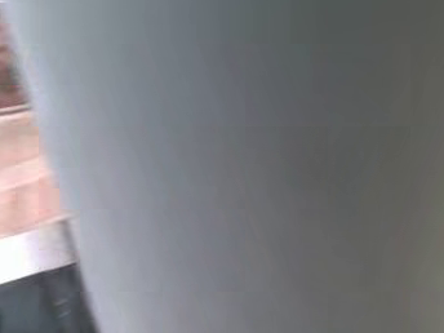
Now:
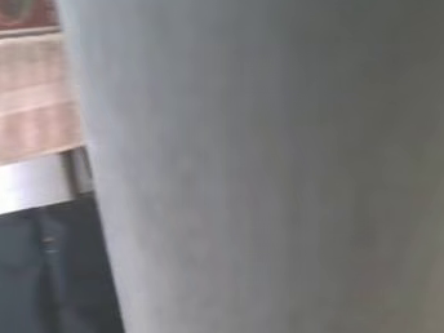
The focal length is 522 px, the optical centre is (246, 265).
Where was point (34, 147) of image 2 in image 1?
[41, 216]
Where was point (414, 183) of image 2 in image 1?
out of view
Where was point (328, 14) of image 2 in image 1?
out of view
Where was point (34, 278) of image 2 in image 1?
out of view
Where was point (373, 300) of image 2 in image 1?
out of view
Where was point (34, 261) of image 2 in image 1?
[47, 326]
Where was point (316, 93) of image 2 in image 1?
out of view
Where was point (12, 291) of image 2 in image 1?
out of view
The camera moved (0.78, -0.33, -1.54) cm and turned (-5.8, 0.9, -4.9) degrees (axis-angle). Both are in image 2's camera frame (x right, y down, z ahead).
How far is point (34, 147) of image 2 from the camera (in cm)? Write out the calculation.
Match in image 1: (41, 216)
Lens distortion: small
Corrected for the turn = (41, 216) rotated by (5.8, -0.9, 4.9) degrees = (35, 143)
Shift in y = 143 − 147 = -4 px, too small to triangulate
Estimated depth ≈ 86.0 cm
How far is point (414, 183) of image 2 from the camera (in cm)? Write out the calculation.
Match in image 1: out of view, so can't triangulate
Estimated depth ≈ 4.3 cm
